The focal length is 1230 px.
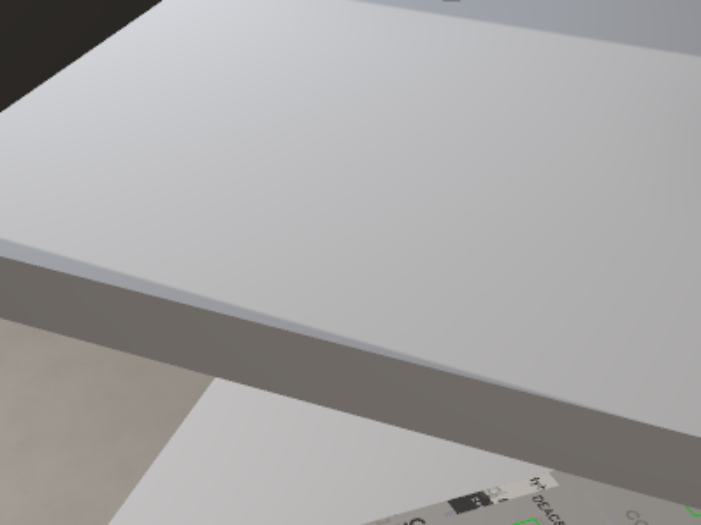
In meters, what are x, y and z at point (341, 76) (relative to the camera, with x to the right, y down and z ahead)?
(-0.002, -0.051, 0.334)

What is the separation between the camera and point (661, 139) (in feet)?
1.03

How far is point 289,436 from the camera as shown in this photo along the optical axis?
0.48 m

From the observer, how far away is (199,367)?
24.2cm

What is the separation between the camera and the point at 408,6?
38.5 centimetres

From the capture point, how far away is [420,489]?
0.46 metres

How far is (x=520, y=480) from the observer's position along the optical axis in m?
0.45

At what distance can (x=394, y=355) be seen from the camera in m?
0.23

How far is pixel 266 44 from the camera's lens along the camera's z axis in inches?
13.74

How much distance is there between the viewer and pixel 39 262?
243mm
